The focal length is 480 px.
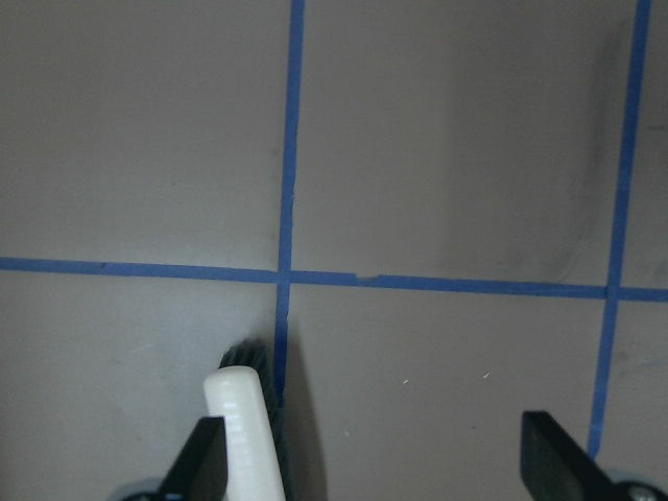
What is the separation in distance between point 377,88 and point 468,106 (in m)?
0.07

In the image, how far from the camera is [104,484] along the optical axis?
1.272ft

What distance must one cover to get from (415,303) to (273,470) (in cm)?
15.3

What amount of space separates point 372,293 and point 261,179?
119 mm

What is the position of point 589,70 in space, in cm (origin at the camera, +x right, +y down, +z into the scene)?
(17.7, -12.5, 34.1)

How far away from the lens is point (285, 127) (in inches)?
13.84

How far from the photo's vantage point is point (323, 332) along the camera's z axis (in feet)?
1.21

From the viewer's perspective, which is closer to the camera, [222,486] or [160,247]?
[222,486]

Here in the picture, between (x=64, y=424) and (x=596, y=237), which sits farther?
(x=64, y=424)

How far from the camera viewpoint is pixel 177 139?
1.167 feet

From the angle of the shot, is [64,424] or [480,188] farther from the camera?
[64,424]

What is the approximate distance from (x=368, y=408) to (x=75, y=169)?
0.29m

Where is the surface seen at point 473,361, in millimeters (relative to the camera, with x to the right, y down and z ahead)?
(101, 87, 366)

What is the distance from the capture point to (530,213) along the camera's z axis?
353 mm

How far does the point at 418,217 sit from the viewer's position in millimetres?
356

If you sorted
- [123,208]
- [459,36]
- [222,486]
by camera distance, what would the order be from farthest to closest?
[123,208], [459,36], [222,486]

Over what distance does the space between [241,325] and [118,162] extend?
0.15 meters

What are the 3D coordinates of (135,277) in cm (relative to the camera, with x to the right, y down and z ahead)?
(-15.7, 2.3, 36.9)

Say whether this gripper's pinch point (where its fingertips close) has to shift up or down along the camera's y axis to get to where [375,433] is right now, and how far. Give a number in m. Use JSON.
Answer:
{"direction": "down", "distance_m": 0.085}

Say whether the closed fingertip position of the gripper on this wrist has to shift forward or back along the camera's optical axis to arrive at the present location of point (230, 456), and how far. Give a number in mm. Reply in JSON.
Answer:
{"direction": "forward", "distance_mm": 157}

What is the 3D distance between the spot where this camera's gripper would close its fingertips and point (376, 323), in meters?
0.21

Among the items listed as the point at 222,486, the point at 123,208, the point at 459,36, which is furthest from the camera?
the point at 123,208

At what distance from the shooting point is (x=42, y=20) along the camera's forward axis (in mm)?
348

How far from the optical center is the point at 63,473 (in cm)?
38.8

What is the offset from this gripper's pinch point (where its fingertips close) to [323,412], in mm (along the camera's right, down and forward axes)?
(-24, 69, 215)

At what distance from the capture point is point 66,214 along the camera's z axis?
0.36m

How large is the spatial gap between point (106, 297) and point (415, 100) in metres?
0.28
